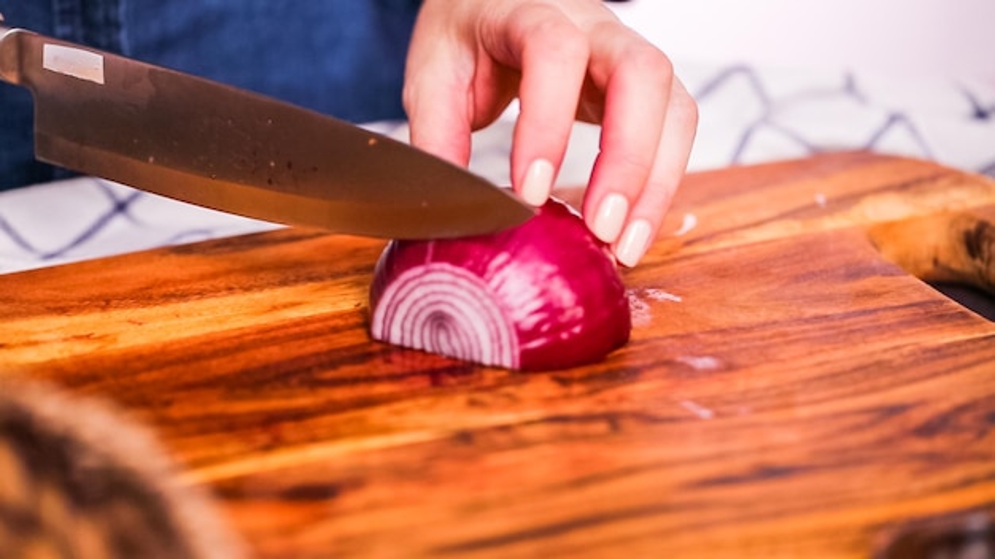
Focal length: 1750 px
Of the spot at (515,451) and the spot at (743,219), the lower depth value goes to the spot at (515,451).
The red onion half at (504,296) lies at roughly 51.3 centimetres from the camera.
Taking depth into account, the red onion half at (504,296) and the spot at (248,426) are 8.4 centimetres apart.
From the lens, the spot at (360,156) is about 53.0 centimetres away.
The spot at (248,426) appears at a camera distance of 48.4 centimetres.
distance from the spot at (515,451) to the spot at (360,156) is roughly 11.1 centimetres
